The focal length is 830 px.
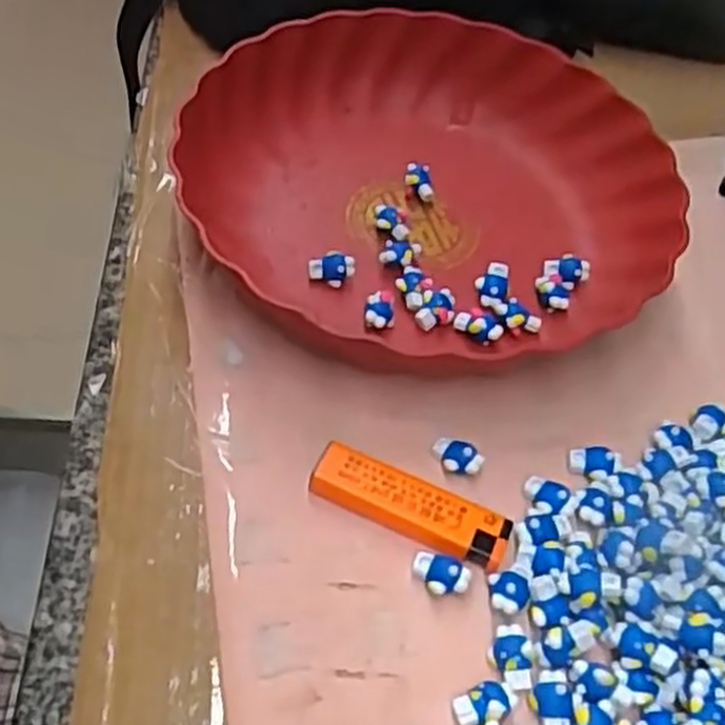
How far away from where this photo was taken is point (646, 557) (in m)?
0.321

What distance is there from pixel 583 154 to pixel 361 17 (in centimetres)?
15.2

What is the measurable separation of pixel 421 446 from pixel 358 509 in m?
0.045

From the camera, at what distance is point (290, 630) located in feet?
0.992

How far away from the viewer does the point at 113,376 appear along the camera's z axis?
37.4cm

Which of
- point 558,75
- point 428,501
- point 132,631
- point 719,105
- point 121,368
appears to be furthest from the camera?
point 719,105

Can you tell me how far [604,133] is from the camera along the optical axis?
47.4cm

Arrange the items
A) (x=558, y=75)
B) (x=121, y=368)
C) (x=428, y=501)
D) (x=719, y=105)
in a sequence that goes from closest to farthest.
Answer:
(x=428, y=501) → (x=121, y=368) → (x=558, y=75) → (x=719, y=105)

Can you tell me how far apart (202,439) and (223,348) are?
0.167 ft

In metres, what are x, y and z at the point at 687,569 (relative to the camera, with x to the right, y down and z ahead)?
(0.121, 0.077, 0.317)

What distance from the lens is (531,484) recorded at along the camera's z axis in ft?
1.154

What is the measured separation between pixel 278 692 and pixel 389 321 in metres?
0.178

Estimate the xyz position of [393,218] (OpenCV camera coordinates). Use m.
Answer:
(0.015, -0.075, 0.434)

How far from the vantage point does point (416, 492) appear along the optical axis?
13.14 inches

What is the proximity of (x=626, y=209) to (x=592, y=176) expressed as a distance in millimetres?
37

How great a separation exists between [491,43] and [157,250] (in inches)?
9.30

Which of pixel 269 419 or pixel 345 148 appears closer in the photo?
pixel 269 419

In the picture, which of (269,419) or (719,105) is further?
(719,105)

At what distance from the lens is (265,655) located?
0.974 ft

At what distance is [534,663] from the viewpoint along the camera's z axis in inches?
11.91

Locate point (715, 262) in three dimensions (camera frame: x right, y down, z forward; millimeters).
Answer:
(190, -54, 460)

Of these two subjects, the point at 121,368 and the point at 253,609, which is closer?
the point at 253,609

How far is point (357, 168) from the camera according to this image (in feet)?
1.565
